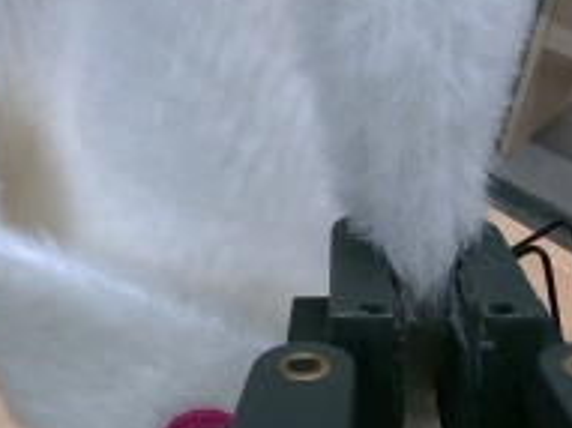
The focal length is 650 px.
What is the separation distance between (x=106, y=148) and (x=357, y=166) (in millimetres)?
87

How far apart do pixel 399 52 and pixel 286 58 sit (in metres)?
0.038

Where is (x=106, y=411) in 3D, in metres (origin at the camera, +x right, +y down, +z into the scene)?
(-0.039, 0.044, 0.148)

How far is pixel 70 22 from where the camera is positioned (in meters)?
0.166

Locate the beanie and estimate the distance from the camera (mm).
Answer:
[217,88], 140 mm

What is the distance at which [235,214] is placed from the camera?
14.9 cm

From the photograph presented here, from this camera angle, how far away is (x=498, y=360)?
7.5 cm

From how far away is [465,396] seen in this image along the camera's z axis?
3.08 inches

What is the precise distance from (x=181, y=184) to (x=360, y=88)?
2.84 inches

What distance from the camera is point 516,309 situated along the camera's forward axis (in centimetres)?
7.6

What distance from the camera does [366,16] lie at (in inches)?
3.54

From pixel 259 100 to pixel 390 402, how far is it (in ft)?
0.242

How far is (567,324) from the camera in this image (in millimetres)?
460

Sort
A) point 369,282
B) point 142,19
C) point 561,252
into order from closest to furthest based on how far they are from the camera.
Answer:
point 369,282 → point 142,19 → point 561,252

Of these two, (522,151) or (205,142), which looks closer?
(205,142)

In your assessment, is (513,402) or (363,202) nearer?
(513,402)

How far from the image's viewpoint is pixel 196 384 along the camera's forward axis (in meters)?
0.134

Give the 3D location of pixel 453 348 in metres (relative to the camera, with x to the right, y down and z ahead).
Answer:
(0.022, 0.018, 0.085)
